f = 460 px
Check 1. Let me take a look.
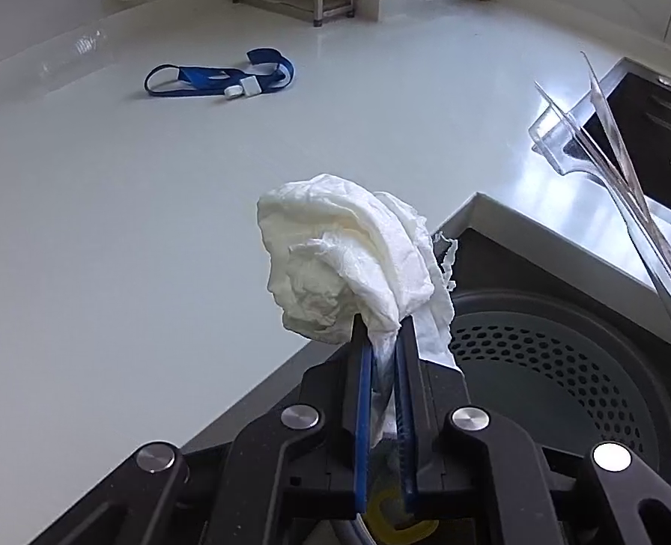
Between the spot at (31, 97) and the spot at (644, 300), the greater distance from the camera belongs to the spot at (31, 97).
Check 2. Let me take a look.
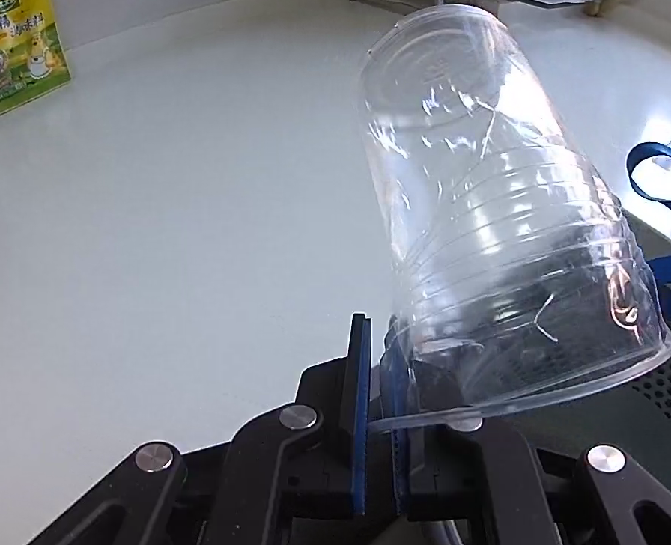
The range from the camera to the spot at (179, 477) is 2.8 inches.
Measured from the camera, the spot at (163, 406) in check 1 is 8.8 inches away.
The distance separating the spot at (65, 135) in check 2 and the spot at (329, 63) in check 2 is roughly 12.1 inches.
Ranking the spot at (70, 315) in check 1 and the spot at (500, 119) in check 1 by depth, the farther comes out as the spot at (500, 119) in check 1.
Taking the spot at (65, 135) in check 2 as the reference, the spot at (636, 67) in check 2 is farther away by 3.6 inches.
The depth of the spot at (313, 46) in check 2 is 20.9 inches.
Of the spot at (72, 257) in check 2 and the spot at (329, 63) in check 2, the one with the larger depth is the spot at (329, 63) in check 2.
